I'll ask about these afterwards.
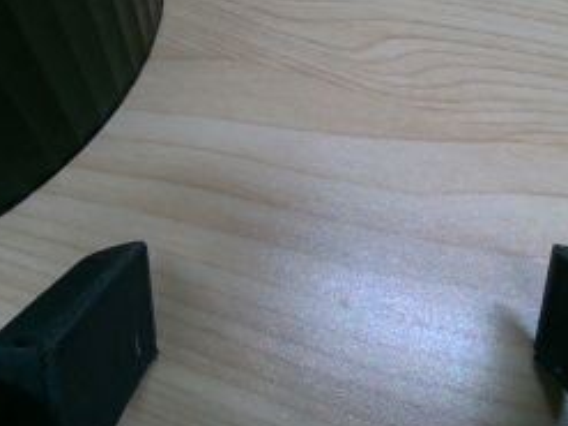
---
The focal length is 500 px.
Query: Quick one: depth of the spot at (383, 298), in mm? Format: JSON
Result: {"answer_mm": 105}
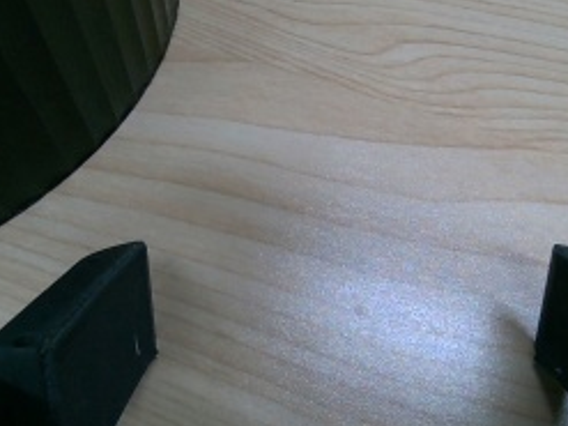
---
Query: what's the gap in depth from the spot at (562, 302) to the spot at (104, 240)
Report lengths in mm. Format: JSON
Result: {"answer_mm": 36}
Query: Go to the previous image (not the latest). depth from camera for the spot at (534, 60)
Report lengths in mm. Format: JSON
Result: {"answer_mm": 141}
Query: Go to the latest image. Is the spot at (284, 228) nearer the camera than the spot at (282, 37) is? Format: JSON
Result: {"answer": true}
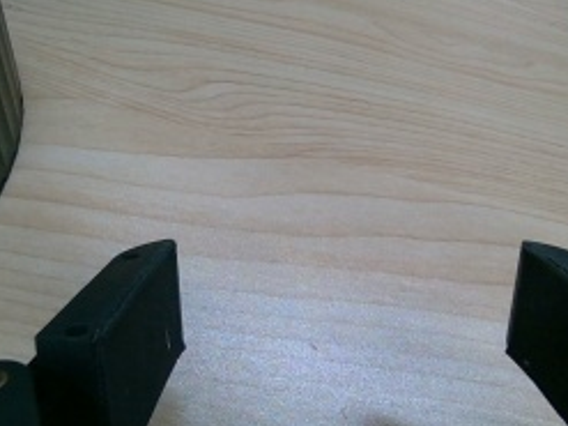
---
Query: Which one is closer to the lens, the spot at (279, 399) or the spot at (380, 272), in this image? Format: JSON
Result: {"answer": "spot at (279, 399)"}
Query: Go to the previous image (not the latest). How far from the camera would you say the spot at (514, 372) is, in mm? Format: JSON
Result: {"answer_mm": 96}
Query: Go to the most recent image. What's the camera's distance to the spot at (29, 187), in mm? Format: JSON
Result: {"answer_mm": 145}
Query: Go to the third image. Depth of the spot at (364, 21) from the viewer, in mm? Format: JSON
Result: {"answer_mm": 229}
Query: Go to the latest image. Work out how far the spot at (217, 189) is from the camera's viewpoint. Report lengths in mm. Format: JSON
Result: {"answer_mm": 155}
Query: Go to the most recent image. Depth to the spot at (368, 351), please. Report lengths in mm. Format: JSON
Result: {"answer_mm": 128}
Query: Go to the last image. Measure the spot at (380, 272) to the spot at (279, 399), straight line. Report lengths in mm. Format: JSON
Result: {"answer_mm": 48}
